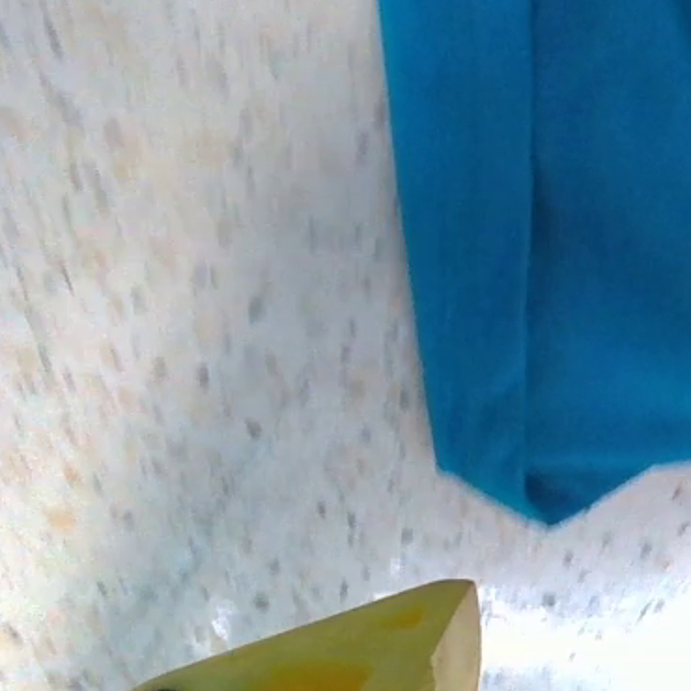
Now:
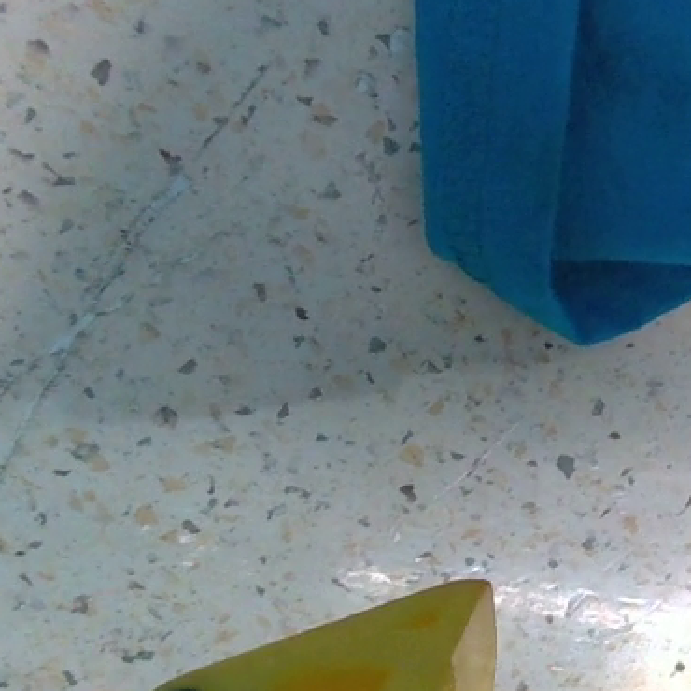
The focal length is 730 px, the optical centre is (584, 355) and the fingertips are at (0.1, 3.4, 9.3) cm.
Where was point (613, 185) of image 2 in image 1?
[561, 418]
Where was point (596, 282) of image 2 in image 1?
[557, 483]
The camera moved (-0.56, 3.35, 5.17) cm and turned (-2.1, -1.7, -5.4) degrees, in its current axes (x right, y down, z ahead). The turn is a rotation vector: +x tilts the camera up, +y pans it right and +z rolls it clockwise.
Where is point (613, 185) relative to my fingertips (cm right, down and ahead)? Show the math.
In image 1: (561, 418)
Lens distortion: small
With the camera's turn undone = (561, 418) rotated by (2.1, 1.7, 5.4) degrees = (578, 390)
Parallax in y = 390 - 185 = 205 px
Pixels from centre = 390 - 355 = 35 px
Depth = (focal length * move down - pixels from centre * move ahead) / parallax = (730 * 3.35 - 35 * 5.17) / 205 = (2445.5 - 180.95) / 205 = 2264.55 / 205 = 11.0 cm
Right of the camera = (x - centre x) * depth / focal length = (613 - 584) * 11.0 / 730 = 0.4 cm
Down from the camera = (y - centre y) * depth / focal length = (185 - 355) * 11.0 / 730 = -2.6 cm
Offset = (right, down, depth) - fingertips = (0.4, -2.6, 11.0) - (0.1, 3.4, 9.3) = (0.3, -6.0, 1.7) cm
Would the fingertips close on that exact spot? no
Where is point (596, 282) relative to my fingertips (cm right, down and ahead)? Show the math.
In image 1: (557, 483)
Lens distortion: small
With the camera's turn undone = (557, 483) rotated by (2.1, 1.7, 5.4) degrees = (568, 453)
Parallax in y = 453 - 282 = 171 px
Pixels from centre = 453 - 355 = 98 px
Depth = (focal length * move down - pixels from centre * move ahead) / parallax = (730 * 3.35 - 98 * 5.17) / 171 = (2445.5 - 506.66) / 171 = 1938.84 / 171 = 11.3 cm
Right of the camera = (x - centre x) * depth / focal length = (596 - 584) * 11.3 / 730 = 0.2 cm
Down from the camera = (y - centre y) * depth / focal length = (282 - 355) * 11.3 / 730 = -1.1 cm
Offset = (right, down, depth) - fingertips = (0.2, -1.1, 11.3) - (0.1, 3.4, 9.3) = (0.1, -4.5, 2.0) cm
Would the fingertips close on that exact spot? no
